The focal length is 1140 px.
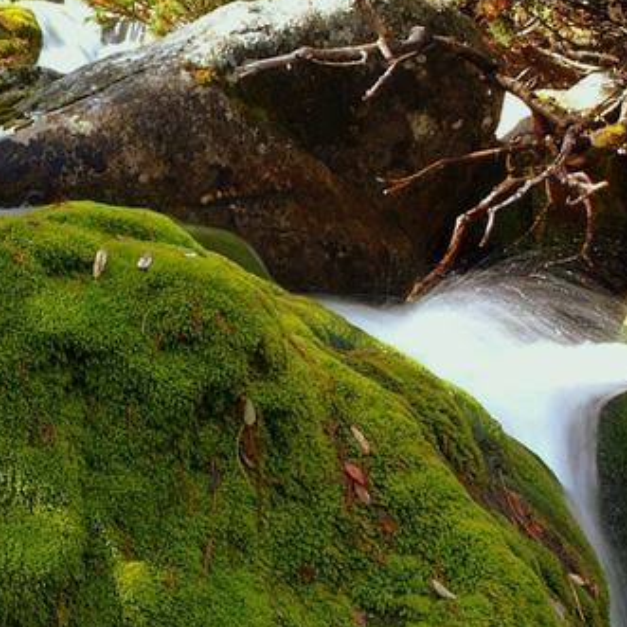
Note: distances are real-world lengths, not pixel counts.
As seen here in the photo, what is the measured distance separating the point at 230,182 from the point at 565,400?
8.30ft

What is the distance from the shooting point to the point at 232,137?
708 cm

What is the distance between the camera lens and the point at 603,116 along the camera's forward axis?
6.62 m

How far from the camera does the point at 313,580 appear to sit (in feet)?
10.2

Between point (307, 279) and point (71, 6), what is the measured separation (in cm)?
1160

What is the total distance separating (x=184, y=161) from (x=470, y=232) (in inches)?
91.7

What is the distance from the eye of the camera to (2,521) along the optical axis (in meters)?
2.91

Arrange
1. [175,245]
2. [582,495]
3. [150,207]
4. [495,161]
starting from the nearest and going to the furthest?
[175,245]
[582,495]
[150,207]
[495,161]

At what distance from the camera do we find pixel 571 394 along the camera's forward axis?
18.8 ft

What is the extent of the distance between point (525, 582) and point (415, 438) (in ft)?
1.61

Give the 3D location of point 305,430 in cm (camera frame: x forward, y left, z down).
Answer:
(330, 3, 32)

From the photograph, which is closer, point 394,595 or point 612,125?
point 394,595

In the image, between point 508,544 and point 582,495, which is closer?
point 508,544

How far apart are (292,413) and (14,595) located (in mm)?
914

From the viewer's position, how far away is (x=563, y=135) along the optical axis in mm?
6626

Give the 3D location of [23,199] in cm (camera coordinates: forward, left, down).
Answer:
(675, 175, -68)

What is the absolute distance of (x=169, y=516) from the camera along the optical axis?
121 inches

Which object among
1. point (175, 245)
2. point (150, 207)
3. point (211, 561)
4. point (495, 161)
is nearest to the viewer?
point (211, 561)

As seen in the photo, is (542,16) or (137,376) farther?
(542,16)

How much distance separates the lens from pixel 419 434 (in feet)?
11.8

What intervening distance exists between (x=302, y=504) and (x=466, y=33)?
517 centimetres

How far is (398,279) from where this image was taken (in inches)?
306

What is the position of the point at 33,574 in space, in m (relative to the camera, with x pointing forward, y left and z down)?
(2.84, 0.69, 0.63)
